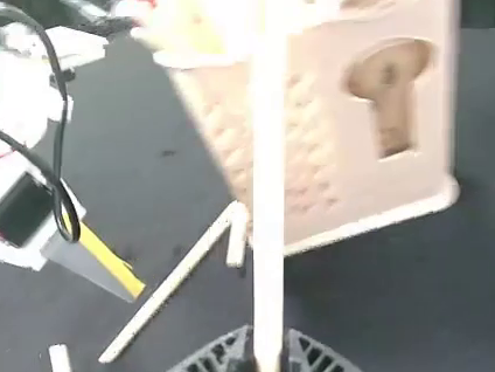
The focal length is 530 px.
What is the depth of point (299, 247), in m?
0.35
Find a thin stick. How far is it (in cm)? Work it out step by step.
Location: (215, 231)
Edge pixels: (103, 363), (231, 213)
Size in the image = √((231 − 103)² + (363 − 213)²) = 197 px
True size ≈ 13.4 cm
Distance = focal length × true size / size in the image = 530 × 13.4 / 197 = 36.1 cm
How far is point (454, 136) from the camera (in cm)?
36.7
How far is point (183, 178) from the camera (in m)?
0.43
